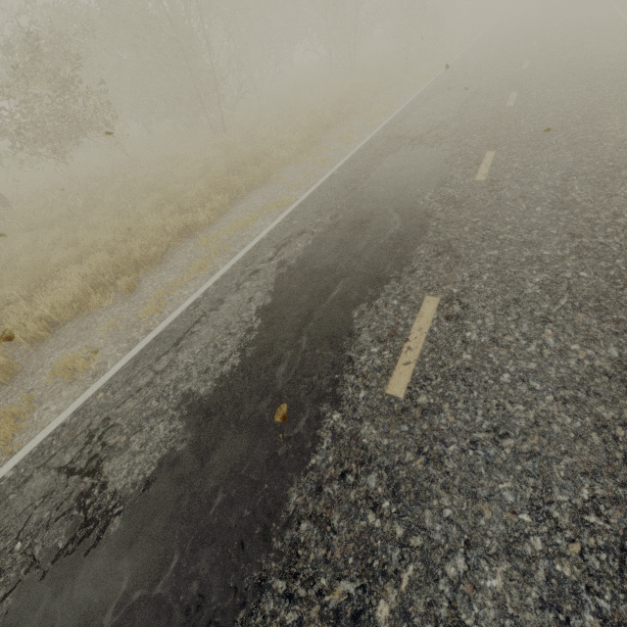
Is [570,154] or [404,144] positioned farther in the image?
[404,144]

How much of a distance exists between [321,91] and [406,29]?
11745mm

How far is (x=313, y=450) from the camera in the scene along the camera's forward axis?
2811 mm

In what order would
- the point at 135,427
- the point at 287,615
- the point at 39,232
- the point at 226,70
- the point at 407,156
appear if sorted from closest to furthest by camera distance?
the point at 287,615, the point at 135,427, the point at 407,156, the point at 39,232, the point at 226,70

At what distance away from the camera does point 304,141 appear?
35.6ft

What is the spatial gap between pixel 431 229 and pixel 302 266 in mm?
2157

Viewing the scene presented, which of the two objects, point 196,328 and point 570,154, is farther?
point 570,154

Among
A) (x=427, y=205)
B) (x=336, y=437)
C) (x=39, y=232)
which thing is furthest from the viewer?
(x=39, y=232)

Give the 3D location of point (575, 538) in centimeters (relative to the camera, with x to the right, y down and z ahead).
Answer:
(171, 147, 205)

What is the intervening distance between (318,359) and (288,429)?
2.86ft

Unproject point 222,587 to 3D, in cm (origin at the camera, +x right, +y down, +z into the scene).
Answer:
(-64, 194, 222)

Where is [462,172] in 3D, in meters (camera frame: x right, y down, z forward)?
(3.00, -2.82, 6.30)

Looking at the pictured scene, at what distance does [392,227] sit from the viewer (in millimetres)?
5328

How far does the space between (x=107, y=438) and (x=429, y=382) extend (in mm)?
3484

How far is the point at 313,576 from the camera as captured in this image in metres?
2.16

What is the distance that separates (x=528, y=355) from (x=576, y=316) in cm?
78

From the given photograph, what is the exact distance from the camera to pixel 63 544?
8.85ft

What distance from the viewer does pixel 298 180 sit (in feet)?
28.6

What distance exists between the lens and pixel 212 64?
42.6ft

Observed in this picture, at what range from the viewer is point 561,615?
182 cm

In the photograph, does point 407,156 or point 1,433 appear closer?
point 1,433

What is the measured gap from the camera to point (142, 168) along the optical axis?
44.1ft

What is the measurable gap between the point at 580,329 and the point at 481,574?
250 cm
